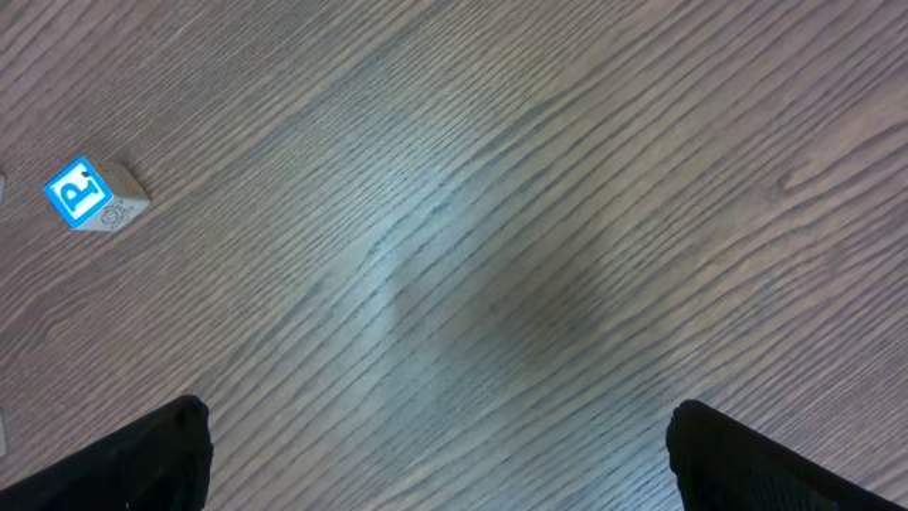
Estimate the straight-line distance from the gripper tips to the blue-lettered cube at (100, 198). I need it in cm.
The gap is 25.3 centimeters.
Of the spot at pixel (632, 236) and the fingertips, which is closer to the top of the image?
The spot at pixel (632, 236) is nearer the top of the image than the fingertips.
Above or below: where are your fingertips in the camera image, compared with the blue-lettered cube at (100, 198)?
The fingertips appear below the blue-lettered cube at (100, 198) in the camera image.
